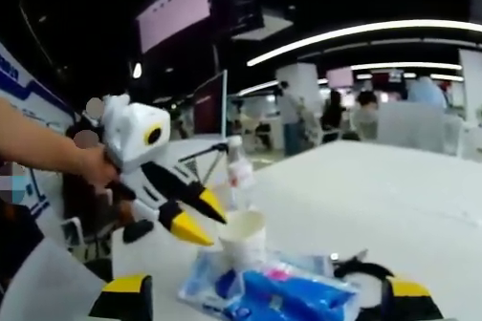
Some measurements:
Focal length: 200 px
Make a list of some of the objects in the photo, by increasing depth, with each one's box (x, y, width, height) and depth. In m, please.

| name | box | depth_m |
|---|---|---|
| clear plastic bottle | [228, 136, 26, 74] | 0.457 |
| black computer monitor | [193, 71, 34, 66] | 0.702 |
| white chair | [301, 110, 41, 37] | 2.968 |

